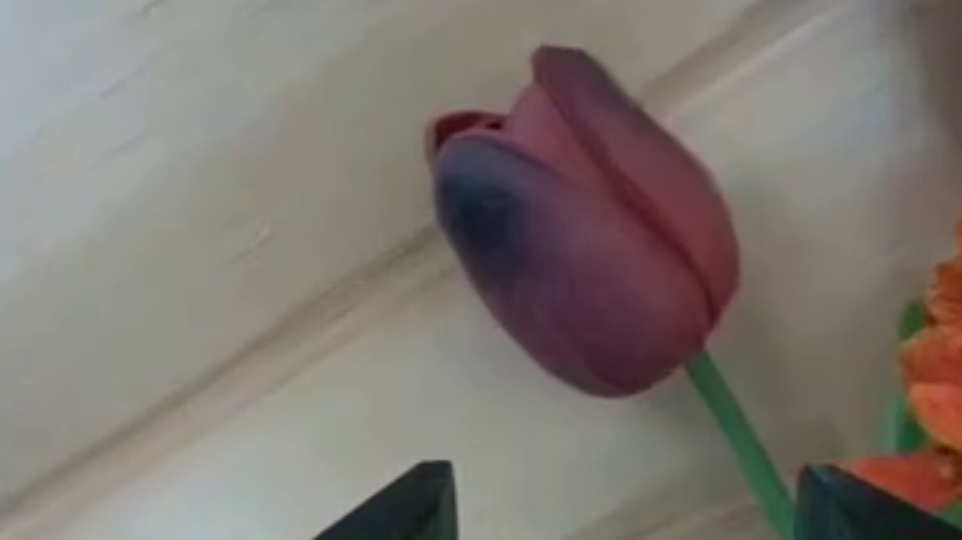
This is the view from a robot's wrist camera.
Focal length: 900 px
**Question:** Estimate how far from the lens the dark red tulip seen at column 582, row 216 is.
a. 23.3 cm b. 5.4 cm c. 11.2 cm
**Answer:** c

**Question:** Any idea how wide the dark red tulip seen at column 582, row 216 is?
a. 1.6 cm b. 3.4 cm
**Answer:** b

